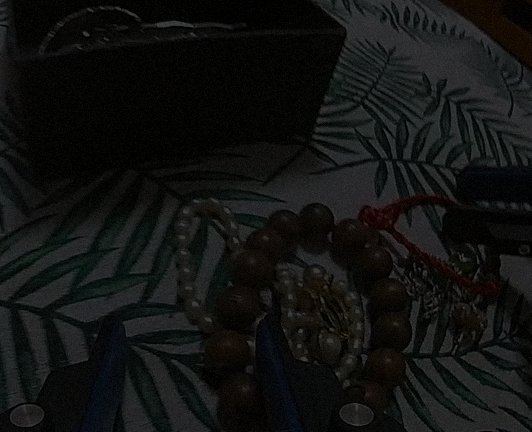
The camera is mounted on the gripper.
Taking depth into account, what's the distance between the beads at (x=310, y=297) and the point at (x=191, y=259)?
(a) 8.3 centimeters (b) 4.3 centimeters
b
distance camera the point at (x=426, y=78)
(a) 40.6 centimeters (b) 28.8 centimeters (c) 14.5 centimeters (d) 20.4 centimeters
b
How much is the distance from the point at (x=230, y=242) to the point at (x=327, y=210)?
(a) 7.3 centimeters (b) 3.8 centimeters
b
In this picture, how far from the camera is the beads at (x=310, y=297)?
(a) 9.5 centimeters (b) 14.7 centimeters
b
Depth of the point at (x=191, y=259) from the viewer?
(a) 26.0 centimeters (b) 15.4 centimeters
b
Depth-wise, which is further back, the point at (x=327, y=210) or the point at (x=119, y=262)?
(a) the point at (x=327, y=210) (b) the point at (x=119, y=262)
a
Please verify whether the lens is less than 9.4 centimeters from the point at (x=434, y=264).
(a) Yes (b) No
b
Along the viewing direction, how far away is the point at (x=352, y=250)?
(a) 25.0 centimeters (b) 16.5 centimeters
b
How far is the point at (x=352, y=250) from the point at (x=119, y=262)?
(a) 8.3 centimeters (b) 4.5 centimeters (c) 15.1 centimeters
a
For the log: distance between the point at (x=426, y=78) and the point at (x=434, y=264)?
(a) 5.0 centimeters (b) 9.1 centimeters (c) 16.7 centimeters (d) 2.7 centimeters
c
